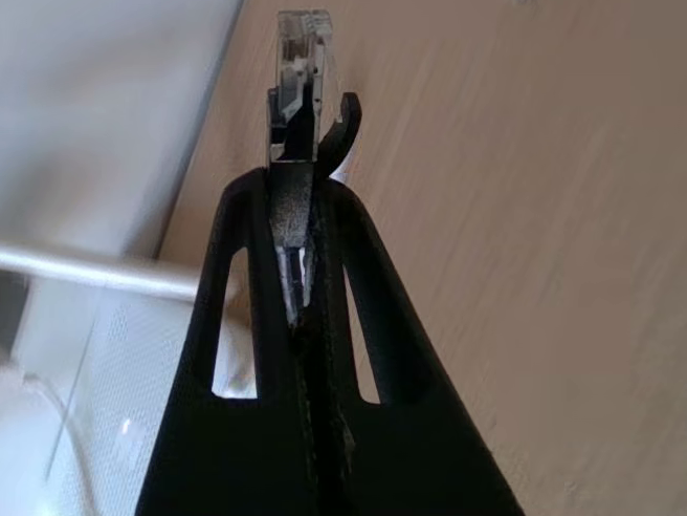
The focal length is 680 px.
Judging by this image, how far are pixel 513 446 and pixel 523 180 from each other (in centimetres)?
13.1

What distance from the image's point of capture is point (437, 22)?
0.39 metres

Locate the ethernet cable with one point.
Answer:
(302,62)

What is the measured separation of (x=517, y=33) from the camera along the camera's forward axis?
36.3 centimetres

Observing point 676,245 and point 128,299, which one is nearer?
point 676,245

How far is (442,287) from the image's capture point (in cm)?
37.6

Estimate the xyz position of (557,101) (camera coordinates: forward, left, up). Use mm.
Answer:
(352, -103, 77)

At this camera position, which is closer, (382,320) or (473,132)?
(382,320)

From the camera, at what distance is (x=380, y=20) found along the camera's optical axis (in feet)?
1.32

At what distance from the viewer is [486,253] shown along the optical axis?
1.199ft

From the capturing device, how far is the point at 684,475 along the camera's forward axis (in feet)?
1.06

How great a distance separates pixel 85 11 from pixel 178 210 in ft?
0.49

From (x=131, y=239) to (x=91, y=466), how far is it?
159 millimetres

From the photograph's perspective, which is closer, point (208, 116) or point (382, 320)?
point (382, 320)

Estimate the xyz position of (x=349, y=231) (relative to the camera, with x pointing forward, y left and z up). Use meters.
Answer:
(0.116, 0.000, 0.005)

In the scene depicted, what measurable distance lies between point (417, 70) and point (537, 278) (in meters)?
0.13

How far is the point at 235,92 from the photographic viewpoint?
450 millimetres

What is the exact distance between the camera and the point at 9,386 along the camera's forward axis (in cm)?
37.8
